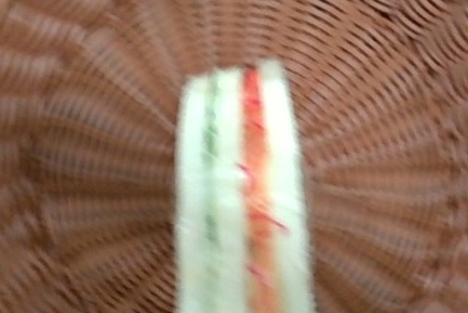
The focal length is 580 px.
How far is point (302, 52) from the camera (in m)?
0.287
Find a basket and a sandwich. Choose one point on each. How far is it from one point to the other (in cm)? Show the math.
Basket: pixel (51, 101), depth ≈ 29.7 cm
Sandwich: pixel (246, 248), depth ≈ 21.6 cm
Offset across the image ≈ 11.8 cm
Depth offset = 29.7 − 21.6 = 8.1 cm
Straight-line distance = √(offset across the image² + depth offset²) = √(11.8² + 8.1²) = 14.3 cm
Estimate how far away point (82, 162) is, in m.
0.301
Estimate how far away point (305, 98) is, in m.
0.291
